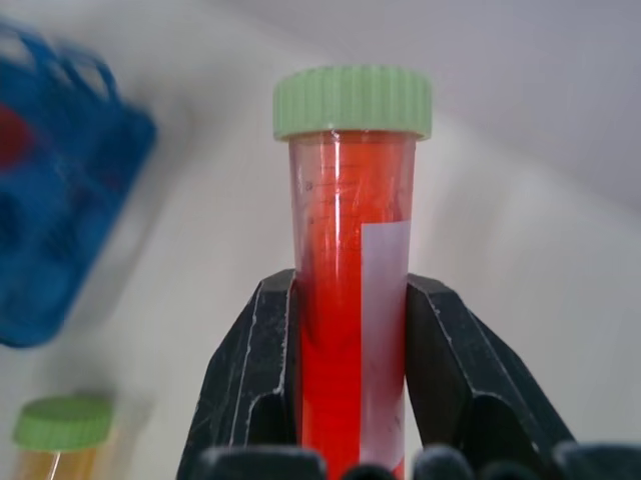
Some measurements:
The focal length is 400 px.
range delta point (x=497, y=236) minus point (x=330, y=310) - 4.7in.
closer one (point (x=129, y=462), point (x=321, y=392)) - Point (x=321, y=392).
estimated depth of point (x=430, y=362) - 2.8in.
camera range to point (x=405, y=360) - 3.4in.
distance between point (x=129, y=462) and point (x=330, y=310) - 6.2in.
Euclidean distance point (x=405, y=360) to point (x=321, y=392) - 0.8in.
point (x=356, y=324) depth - 3.2in.
